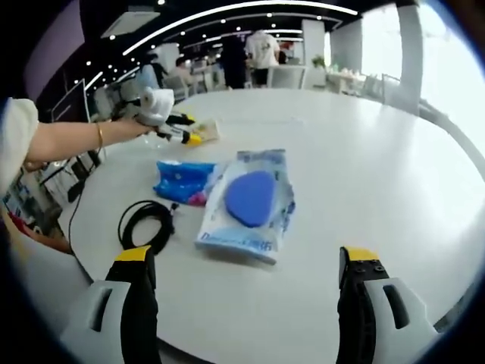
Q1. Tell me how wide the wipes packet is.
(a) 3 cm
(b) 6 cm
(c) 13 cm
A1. (c) 13 cm

